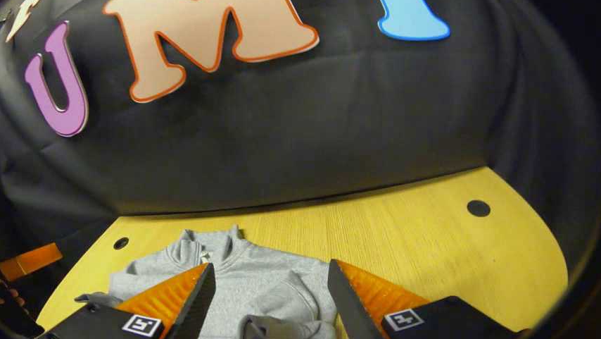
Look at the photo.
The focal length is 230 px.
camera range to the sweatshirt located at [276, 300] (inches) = 10.7
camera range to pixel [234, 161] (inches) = 17.0
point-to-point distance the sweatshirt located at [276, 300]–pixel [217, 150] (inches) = 12.7
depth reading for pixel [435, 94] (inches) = 14.9
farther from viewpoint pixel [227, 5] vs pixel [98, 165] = pixel [98, 165]
